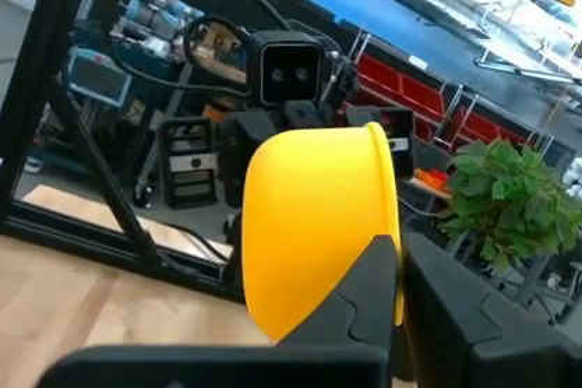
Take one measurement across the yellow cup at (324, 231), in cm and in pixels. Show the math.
True span ≈ 4.1 cm
Edge pixels: (242, 239), (398, 224)
Apparent span = √((398 − 242)² + (239 − 224)²) = 157 px
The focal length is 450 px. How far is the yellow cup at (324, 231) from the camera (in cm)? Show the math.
Depth = focal length × true span ÷ apparent span = 450 × 4.1 ÷ 157 = 11.8 cm
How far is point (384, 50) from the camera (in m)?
4.777
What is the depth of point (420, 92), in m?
4.640
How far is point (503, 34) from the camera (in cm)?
494.6
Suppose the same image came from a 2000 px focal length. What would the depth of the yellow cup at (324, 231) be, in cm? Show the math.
Depth = focal length × true span ÷ apparent span = 2000 × 4.1 ÷ 157 = 52.2 cm
